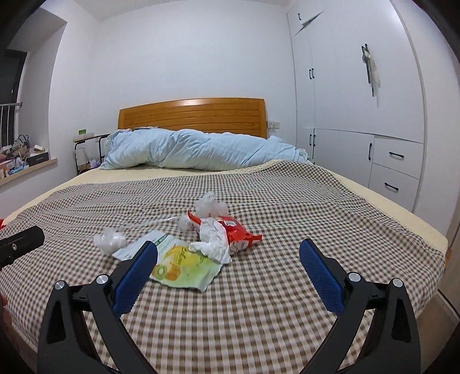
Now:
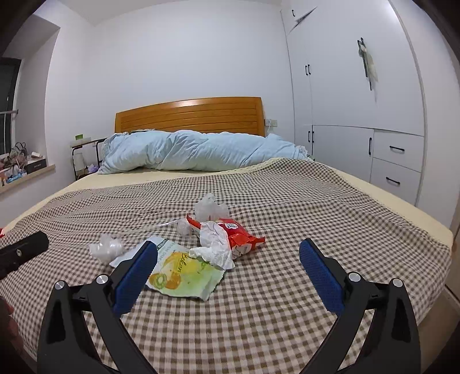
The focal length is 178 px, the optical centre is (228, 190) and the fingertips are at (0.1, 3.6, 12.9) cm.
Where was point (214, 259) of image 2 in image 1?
[213, 253]
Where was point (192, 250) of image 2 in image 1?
[192, 244]
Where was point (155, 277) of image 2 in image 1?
[156, 269]
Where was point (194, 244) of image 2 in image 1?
[194, 240]
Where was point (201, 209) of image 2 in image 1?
[202, 207]
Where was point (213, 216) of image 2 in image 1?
[213, 213]
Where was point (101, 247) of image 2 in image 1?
[105, 238]
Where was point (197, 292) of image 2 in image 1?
[195, 283]
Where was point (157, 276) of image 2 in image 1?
[157, 268]
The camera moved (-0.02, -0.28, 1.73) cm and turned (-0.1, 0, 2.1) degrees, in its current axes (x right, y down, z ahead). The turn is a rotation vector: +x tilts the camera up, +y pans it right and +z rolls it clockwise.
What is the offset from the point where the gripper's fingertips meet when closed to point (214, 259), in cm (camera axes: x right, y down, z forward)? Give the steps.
Same point in image 1: (213, 253)
Lens distortion: small
With the camera's turn undone = (213, 253) rotated by (0.1, 0, -2.1) degrees = (215, 253)
Parallax in y = 253 - 259 = -6 px, too small to triangulate
Depth by eye: about 26.4 cm
Right of the camera: about -2.2 cm
Down from the camera: about 10.8 cm
Offset = (right, down, depth) - fingertips = (-2.2, 10.8, 26.4) - (0.1, 3.6, 12.9) = (-2.3, 7.2, 13.5) cm
Between the fingers? no
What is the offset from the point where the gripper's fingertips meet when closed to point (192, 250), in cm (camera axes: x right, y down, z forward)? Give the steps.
Same point in image 1: (192, 244)
Lens distortion: small
With the camera's turn undone = (192, 244) rotated by (0.1, 0, -2.1) degrees = (194, 245)
Parallax in y = 245 - 250 = -5 px, too small to triangulate
Depth by eye: about 27.6 cm
Right of the camera: about -6.0 cm
Down from the camera: about 9.8 cm
Offset = (right, down, depth) - fingertips = (-6.0, 9.8, 27.6) - (0.1, 3.6, 12.9) = (-6.1, 6.2, 14.7) cm
Between the fingers? no
